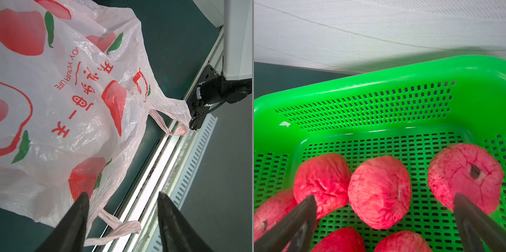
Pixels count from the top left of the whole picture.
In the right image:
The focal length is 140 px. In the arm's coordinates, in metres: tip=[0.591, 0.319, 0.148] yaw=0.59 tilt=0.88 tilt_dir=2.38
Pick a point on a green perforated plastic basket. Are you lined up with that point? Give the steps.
Green perforated plastic basket: pixel (373, 87)
Spot straight below the gripper: (391, 200)
Offset right in the picture ≈ -0.014 m
Offset up in the picture ≈ 0.110 m
Picture right, in the arm's axes = (cos(yaw), sin(yaw)) = (cos(0.59), sin(0.59)) = (0.831, 0.556)
Picture up, in the arm's axes = (-sin(yaw), cos(yaw)) = (-0.556, 0.831)
Move = offset right × picture right + offset up × picture up = -0.014 × (0.831, 0.556) + 0.110 × (-0.556, 0.831) = (-0.073, 0.084) m
New position = tip + move = (0.591, 0.319) + (-0.073, 0.084) = (0.518, 0.403) m
Distance to move = √((-0.073)² + 0.084²) = 0.111 m
Lined up (within 0.02 m)? 0.111 ≥ 0.02, so no
